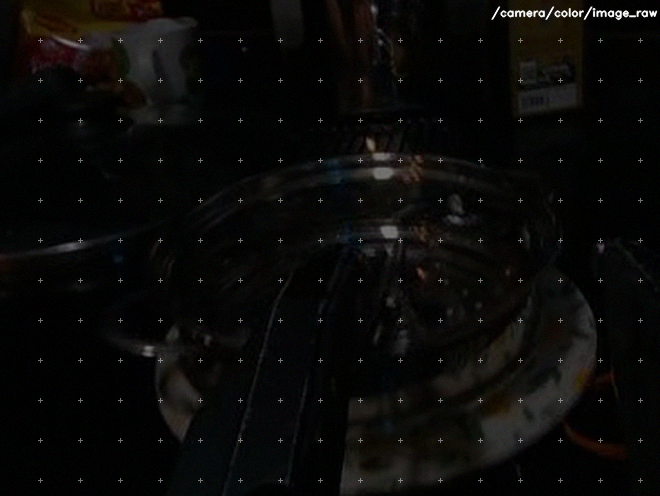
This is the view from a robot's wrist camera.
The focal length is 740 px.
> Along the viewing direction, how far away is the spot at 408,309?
Approximately 30.9 cm
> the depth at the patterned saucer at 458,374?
Approximately 26.9 cm
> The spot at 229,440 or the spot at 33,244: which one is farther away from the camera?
The spot at 33,244
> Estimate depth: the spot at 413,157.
Approximately 36.2 cm
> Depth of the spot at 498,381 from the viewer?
Approximately 27.2 cm
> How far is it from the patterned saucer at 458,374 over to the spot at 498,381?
Approximately 1.6 cm
